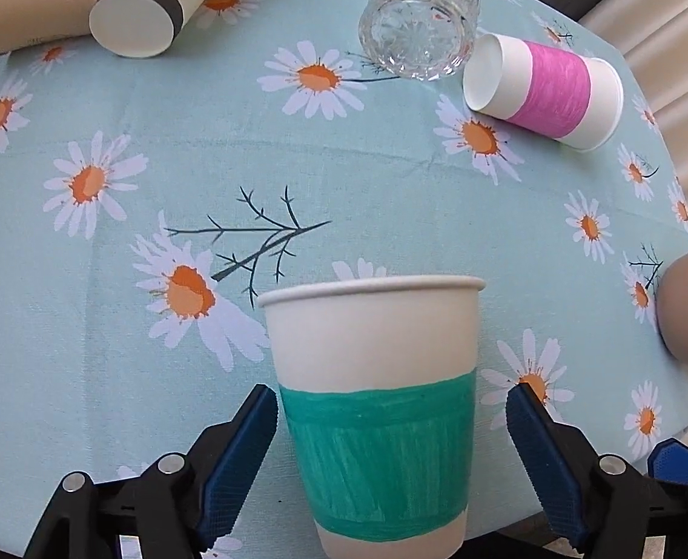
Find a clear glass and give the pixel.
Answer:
(423, 10)

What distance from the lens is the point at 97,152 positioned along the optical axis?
14.7 cm

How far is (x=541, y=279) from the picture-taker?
198mm

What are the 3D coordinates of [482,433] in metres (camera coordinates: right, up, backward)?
(0.066, -0.076, -0.163)

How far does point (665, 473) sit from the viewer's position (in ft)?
0.30

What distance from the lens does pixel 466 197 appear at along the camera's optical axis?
0.20m

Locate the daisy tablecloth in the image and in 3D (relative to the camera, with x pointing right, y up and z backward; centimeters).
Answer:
[149, 130], at (-9.8, 7.3, -15.7)

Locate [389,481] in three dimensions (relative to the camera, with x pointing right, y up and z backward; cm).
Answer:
(1.1, -5.5, -9.1)

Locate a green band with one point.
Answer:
[381, 422]

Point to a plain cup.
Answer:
(48, 0)

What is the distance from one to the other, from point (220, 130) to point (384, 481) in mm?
165

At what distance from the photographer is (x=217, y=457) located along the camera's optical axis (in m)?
0.08

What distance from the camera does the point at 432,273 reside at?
0.18 metres

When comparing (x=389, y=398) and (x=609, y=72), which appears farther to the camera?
(x=609, y=72)

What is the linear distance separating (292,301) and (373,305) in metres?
0.02

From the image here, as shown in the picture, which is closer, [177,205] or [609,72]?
[177,205]

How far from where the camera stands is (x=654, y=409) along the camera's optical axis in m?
0.20

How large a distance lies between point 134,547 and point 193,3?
26.3 cm

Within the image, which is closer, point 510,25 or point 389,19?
point 389,19

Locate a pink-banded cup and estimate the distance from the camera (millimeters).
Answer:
(544, 91), 177 millimeters

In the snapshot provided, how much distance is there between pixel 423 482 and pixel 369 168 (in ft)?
0.48

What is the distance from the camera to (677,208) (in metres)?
0.29
